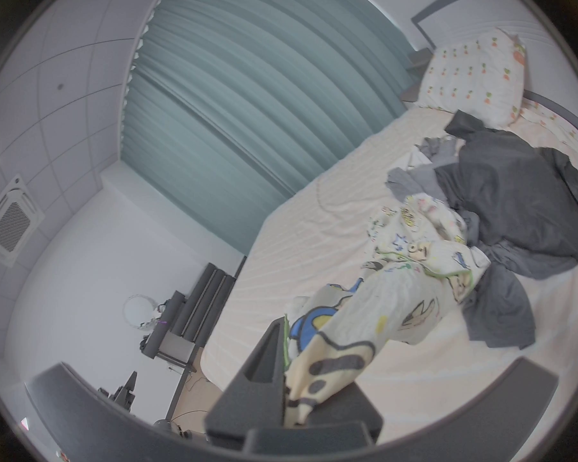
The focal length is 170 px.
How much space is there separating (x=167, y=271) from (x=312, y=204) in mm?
2529

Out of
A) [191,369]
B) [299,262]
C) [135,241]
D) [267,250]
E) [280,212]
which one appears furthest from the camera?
[135,241]

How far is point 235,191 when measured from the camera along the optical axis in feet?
6.34

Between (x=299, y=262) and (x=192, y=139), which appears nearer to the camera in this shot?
(x=299, y=262)

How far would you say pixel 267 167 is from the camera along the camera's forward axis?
1626 mm

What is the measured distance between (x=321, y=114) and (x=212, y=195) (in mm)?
1640

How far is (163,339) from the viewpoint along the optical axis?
64.76 inches

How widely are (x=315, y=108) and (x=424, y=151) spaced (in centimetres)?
103.7

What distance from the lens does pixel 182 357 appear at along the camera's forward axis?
1.70 meters

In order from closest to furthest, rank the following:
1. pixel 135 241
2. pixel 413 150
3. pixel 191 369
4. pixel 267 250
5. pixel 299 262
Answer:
pixel 413 150
pixel 299 262
pixel 267 250
pixel 191 369
pixel 135 241

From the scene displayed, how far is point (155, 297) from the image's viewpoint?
1.95 m

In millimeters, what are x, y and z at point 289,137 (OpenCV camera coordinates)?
(5, -832, 1359)

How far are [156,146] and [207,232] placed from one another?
1538mm

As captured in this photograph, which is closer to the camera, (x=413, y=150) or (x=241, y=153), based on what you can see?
(x=413, y=150)

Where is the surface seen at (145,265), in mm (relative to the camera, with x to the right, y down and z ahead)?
(-2222, 521, 2022)

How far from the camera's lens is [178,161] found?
177.4 centimetres

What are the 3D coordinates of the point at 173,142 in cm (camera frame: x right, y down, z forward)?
(-138.1, -106.1, 158.7)

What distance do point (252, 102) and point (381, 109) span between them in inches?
41.71

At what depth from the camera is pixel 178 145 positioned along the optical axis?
159.9 cm

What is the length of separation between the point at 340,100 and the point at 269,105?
0.58 m

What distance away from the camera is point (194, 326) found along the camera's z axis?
1.87 meters

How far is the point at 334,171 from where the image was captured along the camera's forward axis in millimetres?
1100
